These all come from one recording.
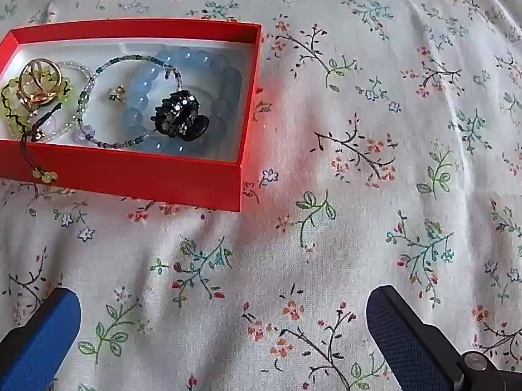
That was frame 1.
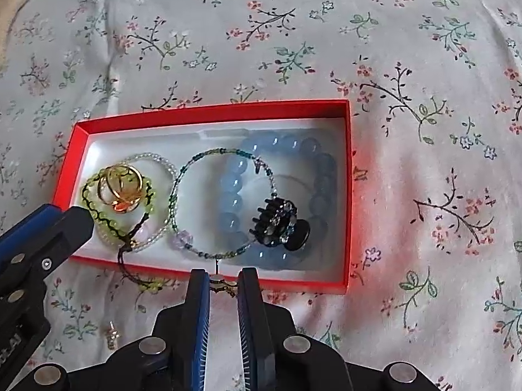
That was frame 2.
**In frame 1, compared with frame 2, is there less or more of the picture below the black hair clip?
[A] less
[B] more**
[B] more

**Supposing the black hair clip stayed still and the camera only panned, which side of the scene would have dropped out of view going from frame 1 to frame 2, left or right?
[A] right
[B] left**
[A] right

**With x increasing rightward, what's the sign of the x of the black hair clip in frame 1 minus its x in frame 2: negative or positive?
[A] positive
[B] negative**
[B] negative

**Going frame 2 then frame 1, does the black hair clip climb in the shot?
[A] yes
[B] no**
[A] yes

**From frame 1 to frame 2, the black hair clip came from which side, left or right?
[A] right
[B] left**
[B] left

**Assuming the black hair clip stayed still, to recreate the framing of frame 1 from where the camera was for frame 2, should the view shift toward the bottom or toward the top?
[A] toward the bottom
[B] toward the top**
[A] toward the bottom

